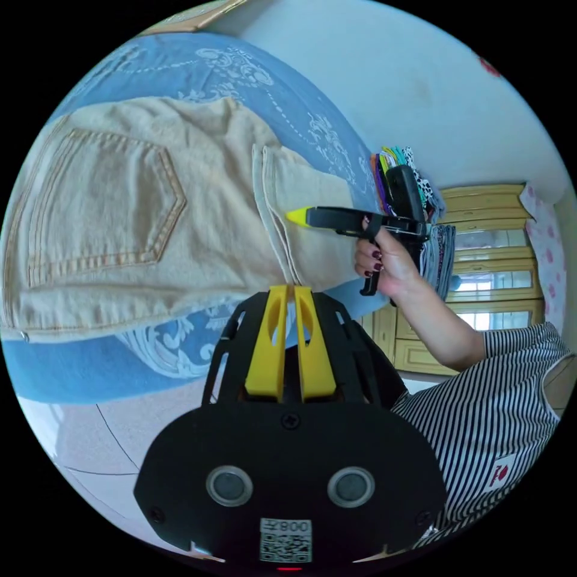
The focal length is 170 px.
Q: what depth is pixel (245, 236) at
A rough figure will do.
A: ~27 centimeters
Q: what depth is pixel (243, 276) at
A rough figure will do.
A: ~25 centimeters
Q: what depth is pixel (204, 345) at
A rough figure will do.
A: ~22 centimeters
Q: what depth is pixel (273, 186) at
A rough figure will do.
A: ~31 centimeters
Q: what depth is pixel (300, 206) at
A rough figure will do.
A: ~37 centimeters
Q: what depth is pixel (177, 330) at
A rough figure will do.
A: ~20 centimeters
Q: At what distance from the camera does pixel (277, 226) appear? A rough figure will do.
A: ~31 centimeters
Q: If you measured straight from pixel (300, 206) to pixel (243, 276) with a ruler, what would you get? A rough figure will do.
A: ~23 centimeters
